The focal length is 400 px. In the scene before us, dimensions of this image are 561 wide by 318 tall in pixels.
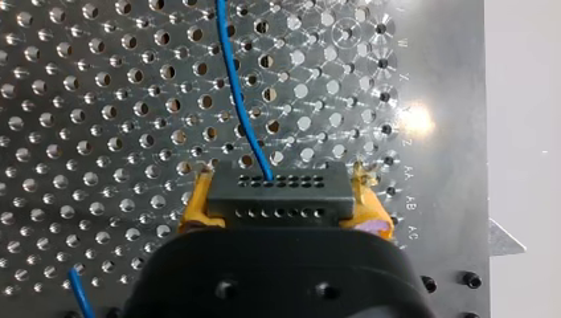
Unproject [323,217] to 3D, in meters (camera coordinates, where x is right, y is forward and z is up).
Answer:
(0.012, 0.116, -0.014)

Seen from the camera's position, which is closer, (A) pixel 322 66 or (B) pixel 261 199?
(B) pixel 261 199

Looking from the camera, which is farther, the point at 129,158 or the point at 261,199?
the point at 129,158

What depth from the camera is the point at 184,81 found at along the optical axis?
0.835 ft

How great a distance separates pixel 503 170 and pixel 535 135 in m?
0.031

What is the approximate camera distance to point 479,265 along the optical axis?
28.0 cm

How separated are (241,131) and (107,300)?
15.7 cm

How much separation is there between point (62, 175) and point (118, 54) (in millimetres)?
89

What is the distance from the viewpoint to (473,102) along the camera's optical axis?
0.862 feet

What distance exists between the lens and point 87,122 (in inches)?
10.19

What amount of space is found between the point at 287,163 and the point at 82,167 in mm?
137

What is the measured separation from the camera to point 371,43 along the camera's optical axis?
25.4 cm

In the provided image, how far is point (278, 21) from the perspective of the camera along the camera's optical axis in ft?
0.823

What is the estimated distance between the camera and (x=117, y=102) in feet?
0.842

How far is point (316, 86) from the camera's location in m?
0.262

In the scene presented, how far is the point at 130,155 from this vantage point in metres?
0.266

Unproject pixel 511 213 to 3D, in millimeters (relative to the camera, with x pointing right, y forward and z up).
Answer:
(164, 286, -31)

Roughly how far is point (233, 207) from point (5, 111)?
8.68 inches

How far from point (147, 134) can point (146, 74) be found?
0.125 ft

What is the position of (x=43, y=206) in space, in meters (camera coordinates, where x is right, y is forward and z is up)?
(-0.160, 0.268, -0.024)
